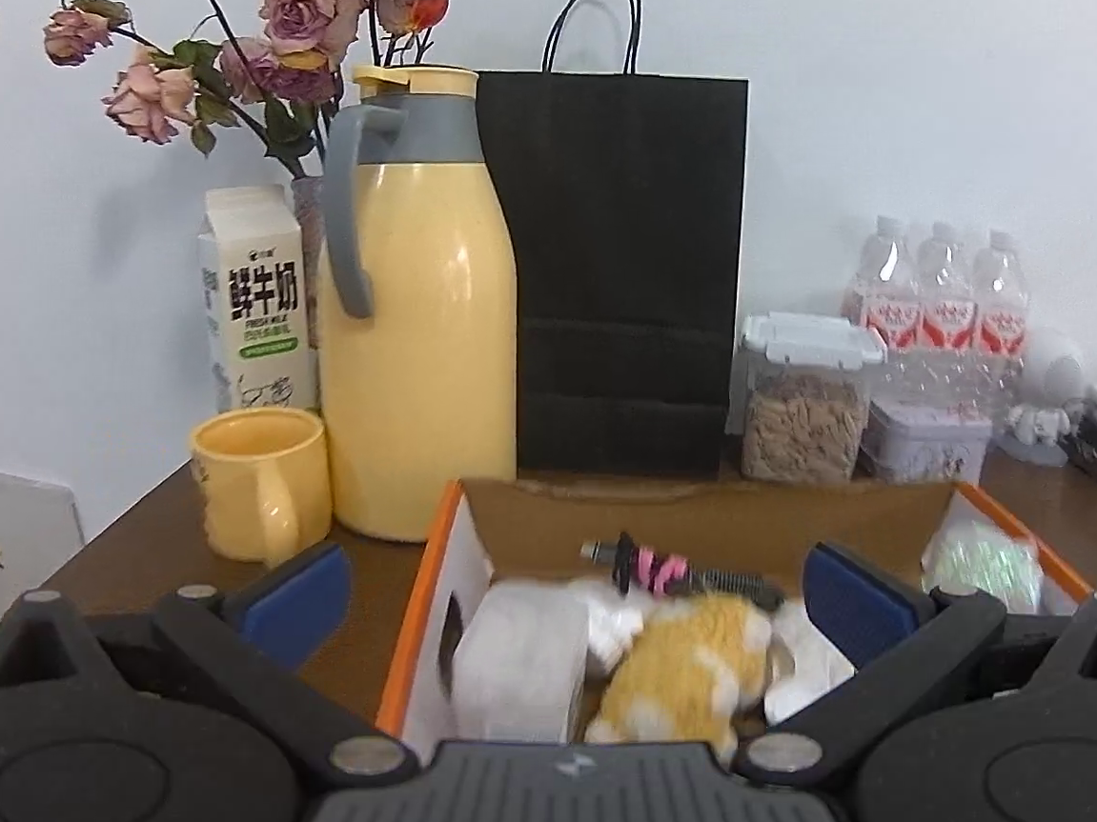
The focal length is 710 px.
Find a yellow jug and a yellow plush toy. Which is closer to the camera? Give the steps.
Yellow jug: pixel (417, 328), depth ≈ 43.0 cm
Yellow plush toy: pixel (684, 666), depth ≈ 26.6 cm
Compare the depths: 26.6 < 43.0
Closer to the camera: yellow plush toy
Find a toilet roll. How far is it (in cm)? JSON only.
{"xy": [522, 666], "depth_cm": 23.7}
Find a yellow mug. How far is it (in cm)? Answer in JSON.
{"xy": [260, 490], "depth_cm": 38.7}
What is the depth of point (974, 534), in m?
0.30
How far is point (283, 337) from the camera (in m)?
0.54
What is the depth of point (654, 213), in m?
0.54
